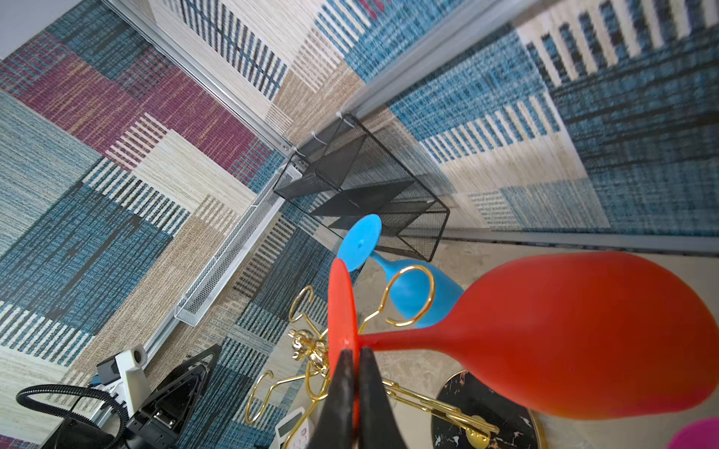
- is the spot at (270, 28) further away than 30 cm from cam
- Yes
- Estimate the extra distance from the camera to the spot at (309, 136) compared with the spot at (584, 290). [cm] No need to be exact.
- 46 cm
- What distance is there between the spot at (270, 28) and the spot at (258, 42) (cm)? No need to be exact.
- 5 cm
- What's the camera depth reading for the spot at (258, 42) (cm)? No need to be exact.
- 46 cm
